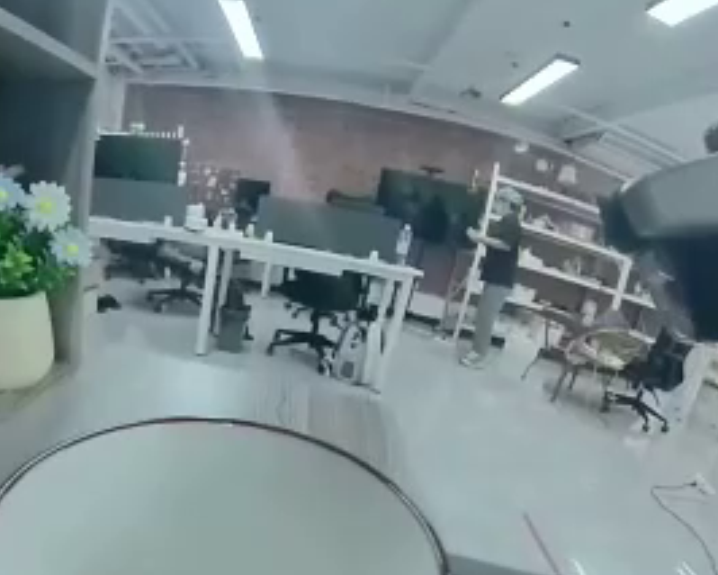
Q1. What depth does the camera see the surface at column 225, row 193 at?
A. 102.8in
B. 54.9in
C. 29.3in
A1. A. 102.8in

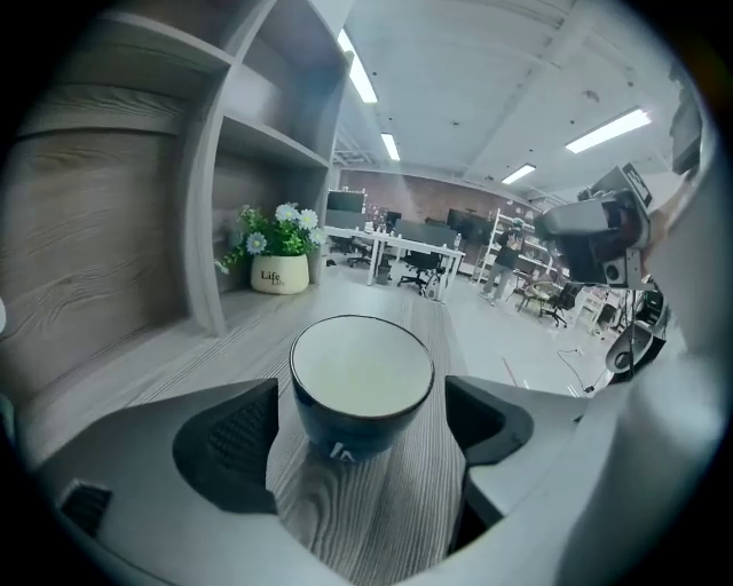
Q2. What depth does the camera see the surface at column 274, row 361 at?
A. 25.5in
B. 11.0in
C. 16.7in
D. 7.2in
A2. D. 7.2in

